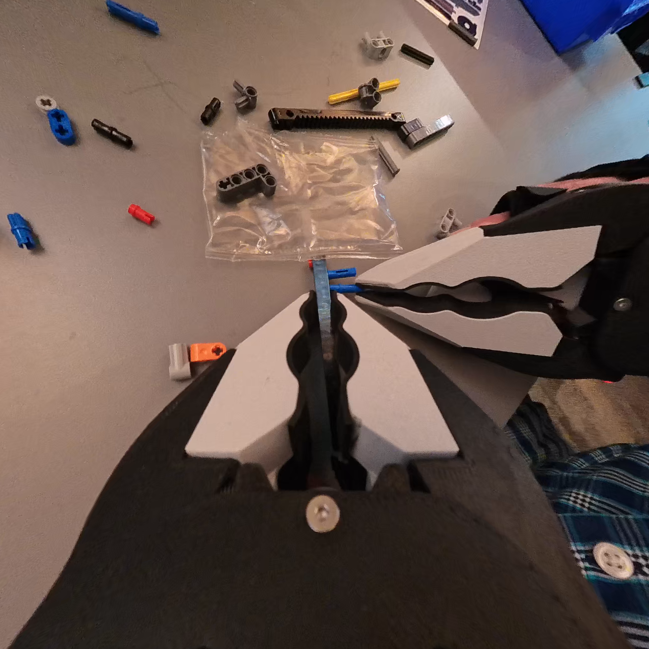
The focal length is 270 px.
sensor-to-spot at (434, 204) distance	8.0 inches
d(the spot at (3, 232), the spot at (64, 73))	3.5 inches
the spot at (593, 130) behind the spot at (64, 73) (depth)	7.1 inches
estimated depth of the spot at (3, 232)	4.5 inches
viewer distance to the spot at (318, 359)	5.8 inches
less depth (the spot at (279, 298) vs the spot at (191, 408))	the spot at (191, 408)
